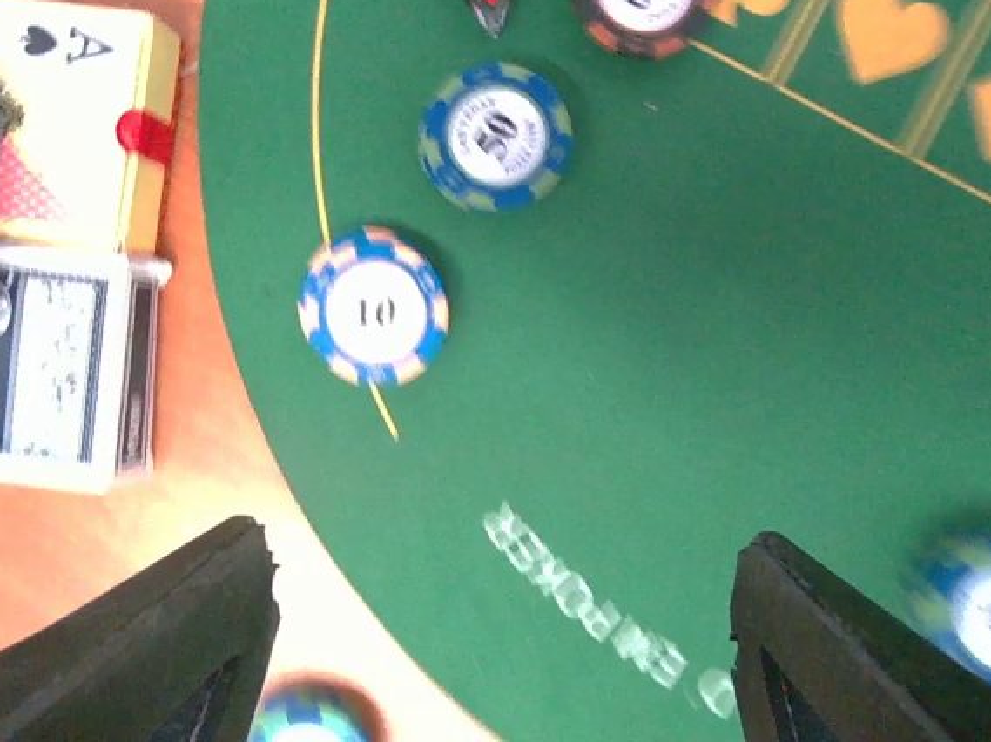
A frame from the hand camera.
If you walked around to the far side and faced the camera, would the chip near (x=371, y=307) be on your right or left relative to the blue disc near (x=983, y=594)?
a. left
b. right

b. right

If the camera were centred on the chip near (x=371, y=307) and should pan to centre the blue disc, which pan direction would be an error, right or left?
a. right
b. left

b. left

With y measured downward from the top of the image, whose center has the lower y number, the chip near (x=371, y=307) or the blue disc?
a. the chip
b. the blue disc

a. the chip

